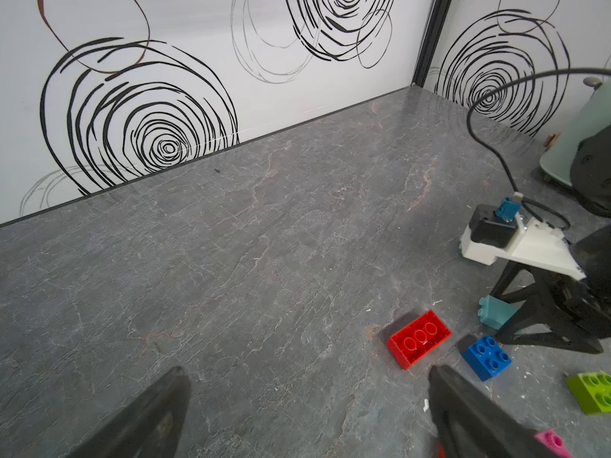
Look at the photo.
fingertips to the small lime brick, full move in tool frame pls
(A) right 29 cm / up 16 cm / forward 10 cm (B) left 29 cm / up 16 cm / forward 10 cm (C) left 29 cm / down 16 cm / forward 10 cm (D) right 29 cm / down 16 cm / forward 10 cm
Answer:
D
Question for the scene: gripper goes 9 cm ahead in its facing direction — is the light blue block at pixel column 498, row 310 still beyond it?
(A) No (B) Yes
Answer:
B
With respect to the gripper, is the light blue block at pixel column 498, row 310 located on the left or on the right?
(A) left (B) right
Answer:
B
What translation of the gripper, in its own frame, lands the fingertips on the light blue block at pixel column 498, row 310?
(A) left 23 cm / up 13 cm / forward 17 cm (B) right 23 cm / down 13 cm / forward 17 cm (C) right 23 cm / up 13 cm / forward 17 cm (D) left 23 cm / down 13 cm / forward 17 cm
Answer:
B
